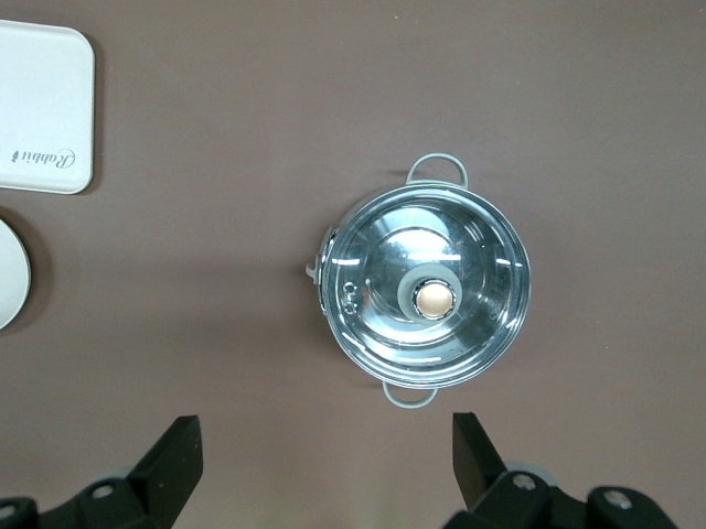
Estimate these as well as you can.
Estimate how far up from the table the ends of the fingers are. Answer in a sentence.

The drop is 46.0 cm.

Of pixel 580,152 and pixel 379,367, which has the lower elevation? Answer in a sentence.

Pixel 580,152 is lower.

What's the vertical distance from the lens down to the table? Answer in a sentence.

It's 61.4 cm up.

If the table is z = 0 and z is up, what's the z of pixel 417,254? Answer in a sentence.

Its height is 5.5 cm.

